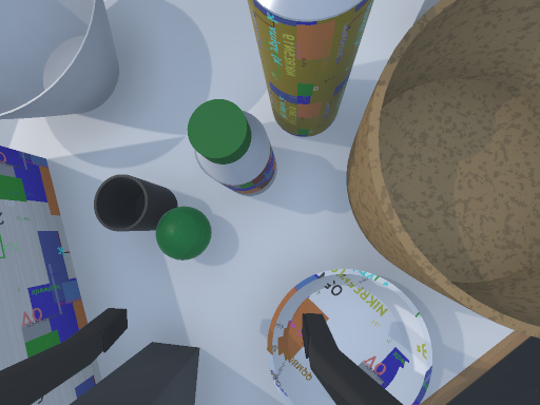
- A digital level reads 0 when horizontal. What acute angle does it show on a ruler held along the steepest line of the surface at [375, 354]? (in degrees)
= 0
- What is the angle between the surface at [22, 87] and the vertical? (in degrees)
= 27
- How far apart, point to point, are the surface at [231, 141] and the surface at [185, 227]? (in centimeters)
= 8.2
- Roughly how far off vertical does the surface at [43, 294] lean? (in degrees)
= 0
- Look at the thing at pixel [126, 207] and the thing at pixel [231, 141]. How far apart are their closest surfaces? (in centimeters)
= 4.3
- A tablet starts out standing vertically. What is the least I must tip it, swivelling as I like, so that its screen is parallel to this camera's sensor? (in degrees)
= 82
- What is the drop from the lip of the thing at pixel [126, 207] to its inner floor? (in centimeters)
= 4.5
